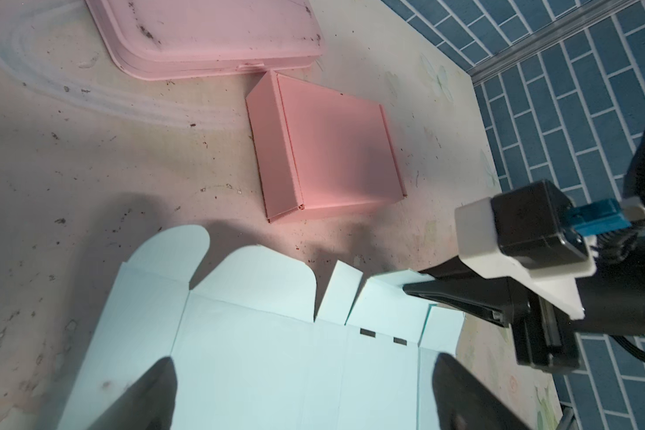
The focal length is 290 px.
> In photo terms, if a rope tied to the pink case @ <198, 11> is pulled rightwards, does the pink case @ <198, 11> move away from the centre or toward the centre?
Toward the centre.
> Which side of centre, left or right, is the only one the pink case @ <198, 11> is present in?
Left.
